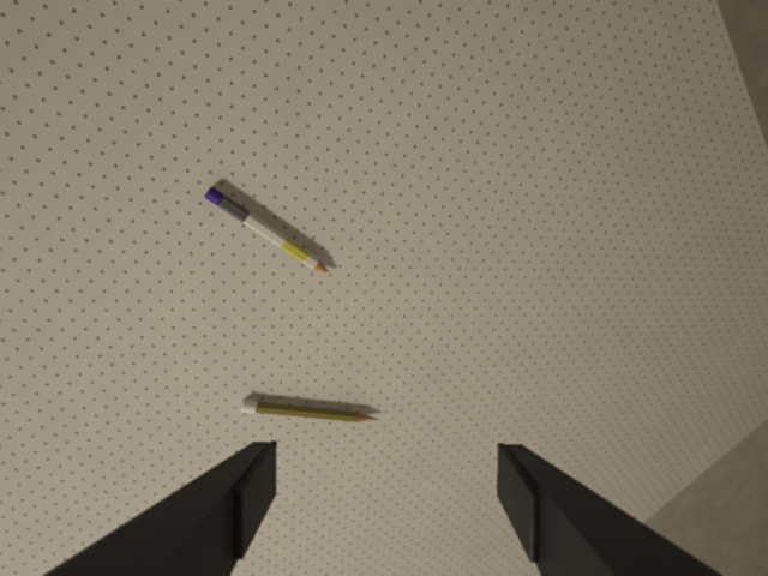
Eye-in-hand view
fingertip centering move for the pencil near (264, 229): 8.6 cm to the left, 8.8 cm up
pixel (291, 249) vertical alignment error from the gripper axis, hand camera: 7.5 cm up
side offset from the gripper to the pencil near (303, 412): 6.9 cm to the left
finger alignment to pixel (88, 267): 20.1 cm to the left, 6.1 cm up
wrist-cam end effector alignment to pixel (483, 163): 7.4 cm to the right, 14.2 cm up
